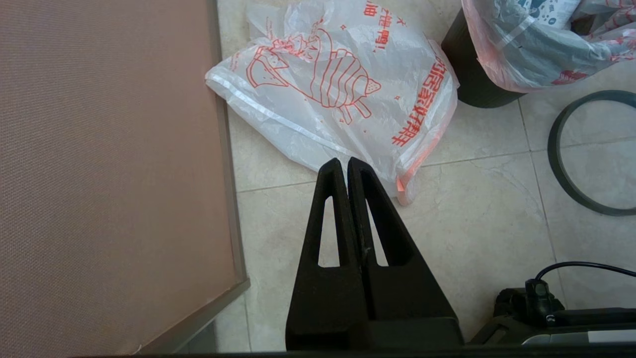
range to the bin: 59 centimetres
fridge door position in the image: fridge door not visible
